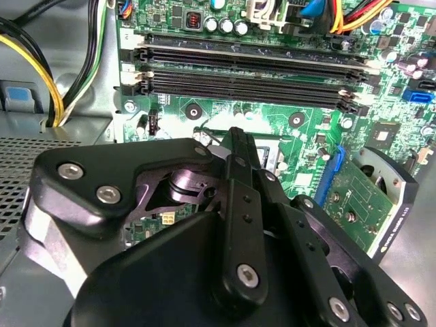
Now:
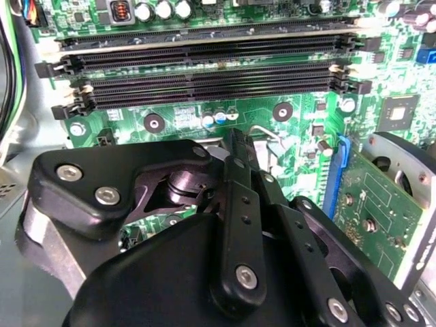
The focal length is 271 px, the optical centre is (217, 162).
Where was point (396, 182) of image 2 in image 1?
[376, 184]
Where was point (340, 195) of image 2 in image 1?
[329, 193]
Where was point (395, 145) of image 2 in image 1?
[379, 157]
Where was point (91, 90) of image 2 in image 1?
[152, 76]
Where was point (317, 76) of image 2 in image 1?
[328, 96]
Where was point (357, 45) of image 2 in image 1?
[363, 78]
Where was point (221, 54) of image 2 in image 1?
[259, 67]
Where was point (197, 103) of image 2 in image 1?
[232, 101]
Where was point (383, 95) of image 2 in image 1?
[374, 120]
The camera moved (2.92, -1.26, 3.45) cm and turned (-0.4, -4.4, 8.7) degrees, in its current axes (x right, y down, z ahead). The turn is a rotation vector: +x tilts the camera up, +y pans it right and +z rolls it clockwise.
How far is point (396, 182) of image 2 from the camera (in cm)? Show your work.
In image 1: (376, 184)
Lens distortion: small
Corrected for the turn = (376, 184) rotated by (0.4, 4.4, -8.7) degrees = (407, 156)
Parallax in y = 156 − 182 = -26 px
Pixels from centre = 156 − 162 = -6 px
Depth = (focal length × move down − pixels from centre × move ahead) / parallax = (271 × (-1.26) − (-6) × 3.45) / (-26) = (-341.46 − (-20.7)) / (-26) = -320.76 / (-26) = 12.3 cm
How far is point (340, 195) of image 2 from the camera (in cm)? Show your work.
In image 1: (329, 193)
Lens distortion: small
Corrected for the turn = (329, 193) rotated by (0.4, 4.4, -8.7) degrees = (358, 173)
Parallax in y = 173 − 195 = -22 px
Pixels from centre = 173 − 162 = 11 px
Depth = (focal length × move down − pixels from centre × move ahead) / parallax = (271 × (-1.26) − 11 × 3.45) / (-22) = (-341.46 − 37.95) / (-22) = -379.41 / (-22) = 17.2 cm
